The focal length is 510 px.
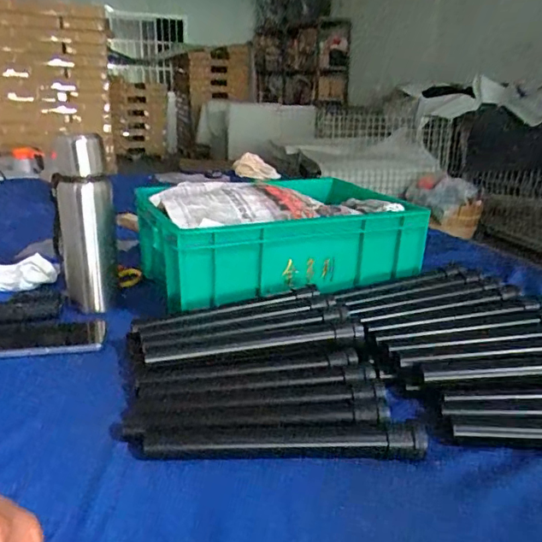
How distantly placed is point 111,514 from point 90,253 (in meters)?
0.414

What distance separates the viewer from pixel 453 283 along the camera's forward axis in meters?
0.736

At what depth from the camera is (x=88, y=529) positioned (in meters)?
0.393

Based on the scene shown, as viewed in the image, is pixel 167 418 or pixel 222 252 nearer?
pixel 167 418

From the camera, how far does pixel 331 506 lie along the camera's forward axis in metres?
0.410

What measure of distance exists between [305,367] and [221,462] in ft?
0.525

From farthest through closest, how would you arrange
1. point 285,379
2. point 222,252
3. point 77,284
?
point 77,284 > point 222,252 > point 285,379

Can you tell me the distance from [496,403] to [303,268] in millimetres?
309

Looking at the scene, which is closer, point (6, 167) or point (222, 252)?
point (222, 252)

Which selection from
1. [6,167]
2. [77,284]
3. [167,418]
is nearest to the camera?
[167,418]

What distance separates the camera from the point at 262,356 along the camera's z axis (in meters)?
0.575

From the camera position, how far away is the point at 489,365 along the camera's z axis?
1.813 feet

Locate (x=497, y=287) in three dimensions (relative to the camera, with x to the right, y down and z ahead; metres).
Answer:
(0.320, 0.024, 0.726)

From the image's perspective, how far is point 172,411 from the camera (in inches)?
19.71

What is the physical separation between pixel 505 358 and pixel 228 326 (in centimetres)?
31.2

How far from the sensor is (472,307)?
0.664m

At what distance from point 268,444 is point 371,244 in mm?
402

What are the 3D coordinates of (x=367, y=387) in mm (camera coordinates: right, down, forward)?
(99, 120, 529)

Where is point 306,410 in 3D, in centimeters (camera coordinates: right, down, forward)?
(3.4, 13.6, 49.9)

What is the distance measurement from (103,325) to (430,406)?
431mm

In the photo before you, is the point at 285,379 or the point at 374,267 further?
the point at 374,267

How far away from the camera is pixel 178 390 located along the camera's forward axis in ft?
1.744

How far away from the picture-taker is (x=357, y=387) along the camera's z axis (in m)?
0.531
